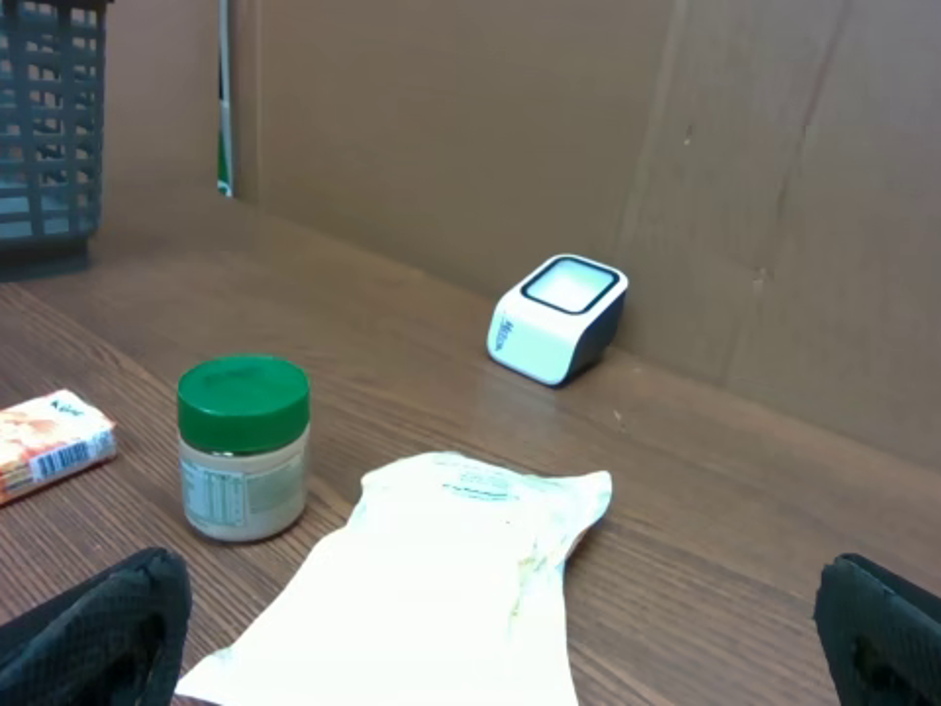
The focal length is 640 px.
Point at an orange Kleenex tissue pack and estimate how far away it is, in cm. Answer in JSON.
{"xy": [42, 440], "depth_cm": 35.9}
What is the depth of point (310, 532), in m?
0.362
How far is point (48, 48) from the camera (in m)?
0.530
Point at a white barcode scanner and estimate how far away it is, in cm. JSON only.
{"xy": [555, 314], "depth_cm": 57.0}
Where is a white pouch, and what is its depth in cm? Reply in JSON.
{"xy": [416, 616], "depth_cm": 29.0}
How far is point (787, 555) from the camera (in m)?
0.413
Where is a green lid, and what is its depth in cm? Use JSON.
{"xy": [242, 391], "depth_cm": 32.8}
